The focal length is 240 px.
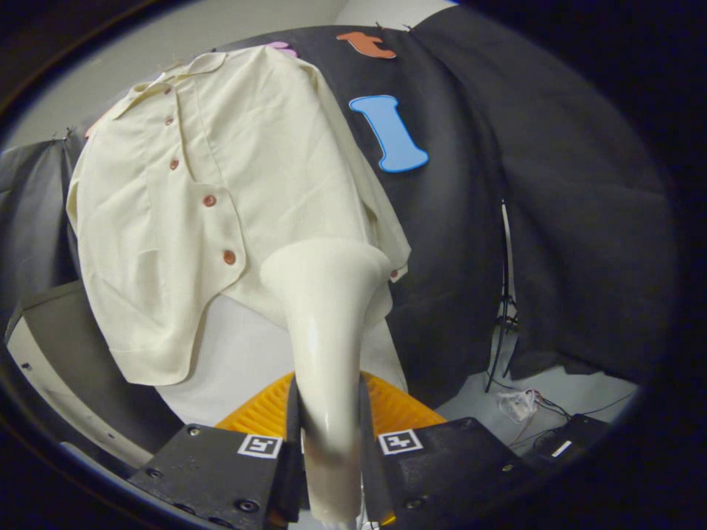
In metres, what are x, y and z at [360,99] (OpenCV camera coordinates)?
(0.036, -0.547, 0.537)

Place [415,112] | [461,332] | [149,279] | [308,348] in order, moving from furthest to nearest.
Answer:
[461,332] > [415,112] > [149,279] > [308,348]

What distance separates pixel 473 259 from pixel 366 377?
26.53 inches

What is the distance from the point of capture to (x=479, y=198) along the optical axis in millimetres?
648

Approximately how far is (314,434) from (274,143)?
301mm

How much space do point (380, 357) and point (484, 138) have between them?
82.6 cm

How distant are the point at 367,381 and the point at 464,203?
0.663 metres

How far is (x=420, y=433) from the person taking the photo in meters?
0.064

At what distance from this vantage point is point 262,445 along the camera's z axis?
55 mm

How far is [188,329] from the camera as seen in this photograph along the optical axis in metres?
0.208

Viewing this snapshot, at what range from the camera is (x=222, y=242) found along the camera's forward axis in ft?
0.731

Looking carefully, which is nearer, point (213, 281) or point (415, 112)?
point (213, 281)

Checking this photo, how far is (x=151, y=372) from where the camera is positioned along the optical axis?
193mm

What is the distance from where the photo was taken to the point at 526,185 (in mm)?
587

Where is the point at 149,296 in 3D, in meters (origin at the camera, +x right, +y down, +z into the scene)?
(-0.238, 0.040, 0.206)

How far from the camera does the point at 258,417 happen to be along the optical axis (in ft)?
0.264

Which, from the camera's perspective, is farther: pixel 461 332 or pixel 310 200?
pixel 461 332

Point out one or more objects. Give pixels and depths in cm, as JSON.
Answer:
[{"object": "garment steamer", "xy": [326, 324], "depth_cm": 12.5}, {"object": "cream shirt", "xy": [185, 214], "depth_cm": 20.9}]
